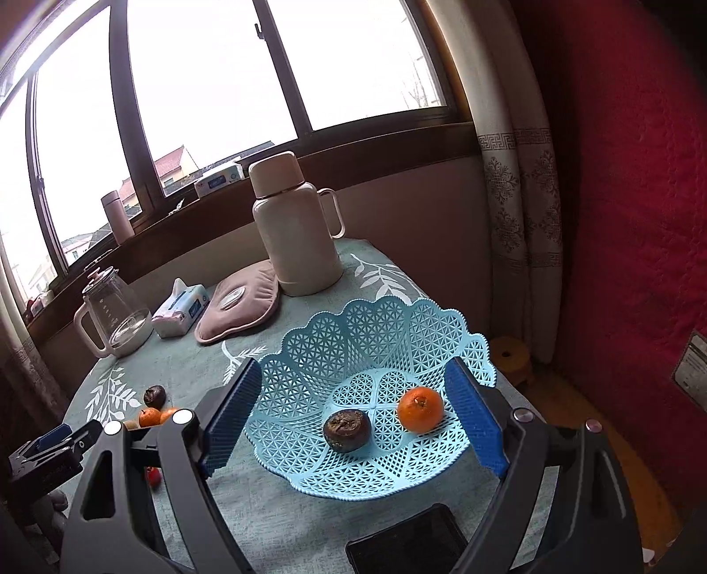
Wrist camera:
Need depth of the spot at pixel <519, 366> from the camera. (Unit: cm) 81.5cm
What distance is the blue basket at <376, 336> from the camera at in cm? 30.1cm
What's the as-the-crow-flies distance from the spot at pixel <265, 478> to the blue basket at <376, 336> in cm? 19.2cm
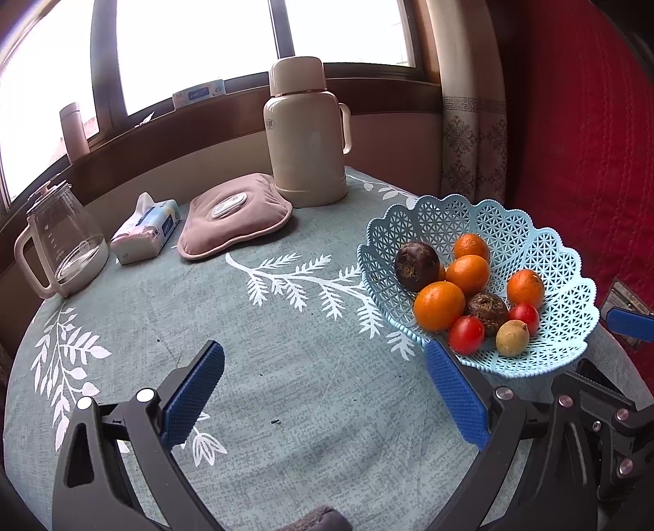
Need depth of the tabletop at <285, 327> from the camera. (Unit: cm) 20.7cm
What distance is the spot at pixel <402, 108> from the camera at in cm? 66.9cm
What's the as-the-crow-flies distance from the spot at pixel <505, 366> to the tabletop at <285, 327> in cm? 17.5cm
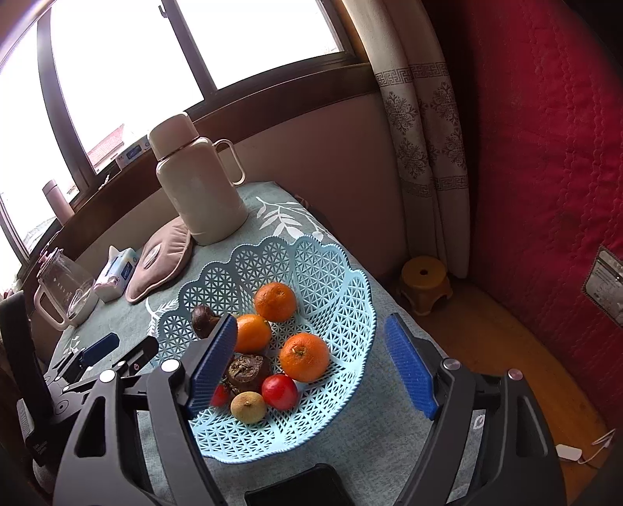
Need depth of the small yellowish round fruit at <248, 407> from the camera. (Unit: cm) 14.6cm
What distance is the basket at <335, 273> from the camera at in cm? 21.0cm
What's the as-the-crow-flies distance from the spot at pixel <481, 132> to the spot at pixel <379, 389> in cm? 84.0cm
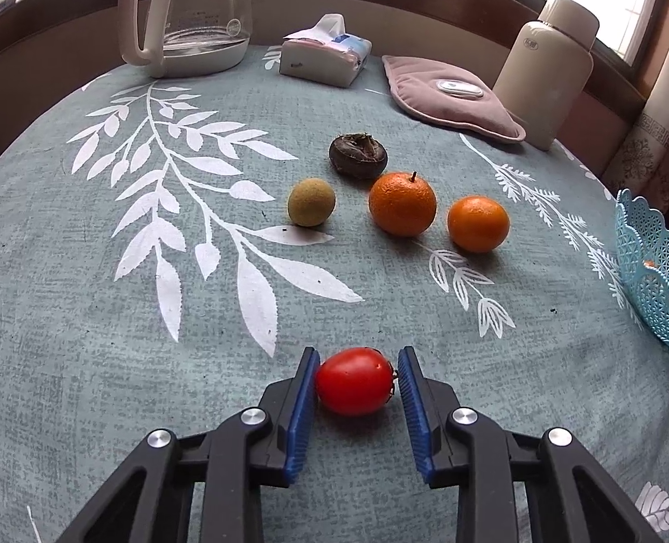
Need depth of the table at <103, 347> from the camera. (Unit: cm) 11.0cm
What distance is the spot at pixel <598, 384> from the camera at in cm? 14.0cm
What's the as-the-crow-flies distance from the dark wrinkled fruit at <358, 156> to the red tomato at <356, 381> in cm? 15.3cm
